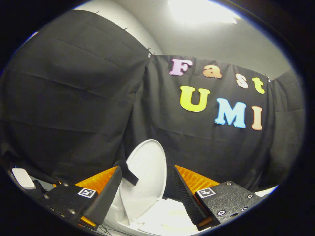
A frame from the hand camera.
The point at x=186, y=113 sits 107 centimetres from the camera.
Seen from the camera, the point at x=154, y=76 lies at a depth of 123 centimetres.
The depth at the point at x=182, y=117 is 107 centimetres.
The camera is separated from the point at x=158, y=133 by 110 centimetres.
Between the point at x=72, y=137 and the point at x=158, y=78, the one lying at greater depth is the point at x=158, y=78.
From where the picture was taken, the point at x=140, y=81 is about 124 centimetres away.
